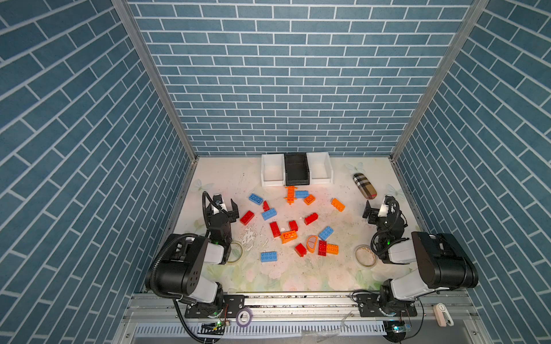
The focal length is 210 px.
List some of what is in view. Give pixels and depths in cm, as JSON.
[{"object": "small red lego", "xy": [292, 225], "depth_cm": 93.4}, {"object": "red lego", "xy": [312, 218], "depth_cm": 96.3}, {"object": "orange lego", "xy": [333, 248], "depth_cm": 87.0}, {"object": "small red lego piece", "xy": [266, 207], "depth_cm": 98.1}, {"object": "blue lego", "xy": [328, 230], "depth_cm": 92.8}, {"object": "blue lego", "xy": [272, 256], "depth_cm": 85.1}]
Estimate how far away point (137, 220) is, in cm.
79.3
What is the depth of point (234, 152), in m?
1.25
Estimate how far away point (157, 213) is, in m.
0.93
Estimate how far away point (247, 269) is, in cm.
84.0
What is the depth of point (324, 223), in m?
0.97
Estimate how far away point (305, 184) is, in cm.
106.4
